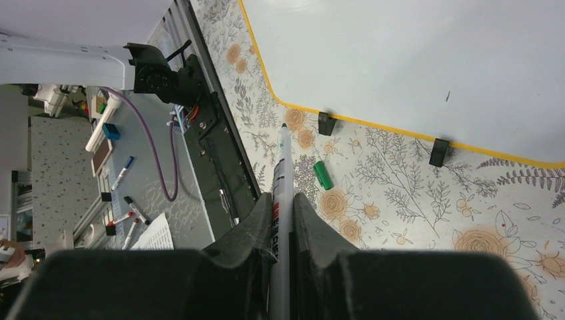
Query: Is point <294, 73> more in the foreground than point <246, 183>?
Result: Yep
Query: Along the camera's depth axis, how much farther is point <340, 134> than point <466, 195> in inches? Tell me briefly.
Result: By about 3.9 inches.
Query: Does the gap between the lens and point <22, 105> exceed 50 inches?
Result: Yep
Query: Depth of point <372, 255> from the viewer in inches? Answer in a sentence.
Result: I'd estimate 1.3 inches.
